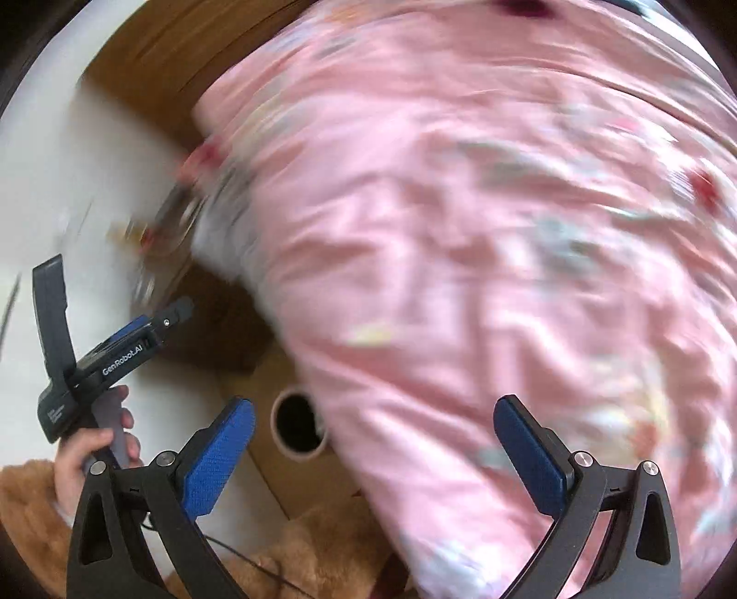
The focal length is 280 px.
From where the picture was taken, the small pale yellow scrap near (x=369, y=334) is about 0.25 m away.
The scene depth at pixel (x=297, y=86) is 0.34 m.
In camera coordinates, pixel (x=484, y=410) has a depth of 0.20 m.
Seen from the camera, of pixel (x=218, y=362) and pixel (x=373, y=420) the further one is pixel (x=218, y=362).
Pixel (x=245, y=204) is farther from the camera than pixel (x=404, y=550) by 0.30 m.
From where the picture was taken, pixel (x=238, y=260) is about 0.49 m away.
